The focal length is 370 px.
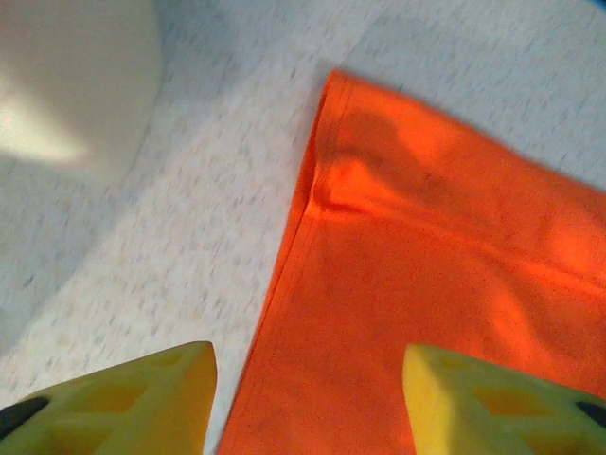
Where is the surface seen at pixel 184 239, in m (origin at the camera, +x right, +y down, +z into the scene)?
(-0.085, 0.009, 0.264)

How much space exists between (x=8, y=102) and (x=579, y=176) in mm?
432

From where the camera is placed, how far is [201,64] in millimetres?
281

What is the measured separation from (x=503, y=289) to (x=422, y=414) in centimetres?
27.7

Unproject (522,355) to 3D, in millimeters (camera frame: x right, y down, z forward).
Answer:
(187, 110, 312)

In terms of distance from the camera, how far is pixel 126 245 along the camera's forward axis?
0.255 meters

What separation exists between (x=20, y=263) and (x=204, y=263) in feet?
0.385

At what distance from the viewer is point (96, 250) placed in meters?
0.250

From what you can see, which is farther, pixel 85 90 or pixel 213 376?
pixel 85 90

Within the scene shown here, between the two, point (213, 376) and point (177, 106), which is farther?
point (177, 106)

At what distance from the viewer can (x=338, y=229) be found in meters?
0.289

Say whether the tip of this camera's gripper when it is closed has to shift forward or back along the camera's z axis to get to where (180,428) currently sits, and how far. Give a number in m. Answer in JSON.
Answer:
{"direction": "back", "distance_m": 0.023}

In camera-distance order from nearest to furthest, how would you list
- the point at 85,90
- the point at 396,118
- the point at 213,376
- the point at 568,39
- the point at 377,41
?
the point at 213,376 < the point at 85,90 < the point at 396,118 < the point at 377,41 < the point at 568,39

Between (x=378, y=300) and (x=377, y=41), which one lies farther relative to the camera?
(x=377, y=41)

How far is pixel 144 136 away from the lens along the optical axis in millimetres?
265

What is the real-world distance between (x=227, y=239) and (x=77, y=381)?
0.202m

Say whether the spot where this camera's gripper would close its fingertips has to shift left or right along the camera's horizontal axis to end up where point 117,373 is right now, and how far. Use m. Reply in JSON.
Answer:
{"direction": "left", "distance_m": 0.038}

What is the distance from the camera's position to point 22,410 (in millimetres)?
61

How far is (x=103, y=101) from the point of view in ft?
0.586

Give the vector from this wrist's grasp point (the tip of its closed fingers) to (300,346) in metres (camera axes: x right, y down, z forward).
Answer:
(-0.003, 0.054, 0.179)

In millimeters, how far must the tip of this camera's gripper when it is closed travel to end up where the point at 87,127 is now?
157

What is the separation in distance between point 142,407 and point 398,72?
0.325 metres

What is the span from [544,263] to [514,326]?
6.1 centimetres

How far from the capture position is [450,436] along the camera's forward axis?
6.5 centimetres

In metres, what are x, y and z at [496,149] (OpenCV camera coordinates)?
(0.167, -0.067, 0.316)

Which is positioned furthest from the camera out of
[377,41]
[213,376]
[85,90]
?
[377,41]

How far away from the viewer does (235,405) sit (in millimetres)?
258
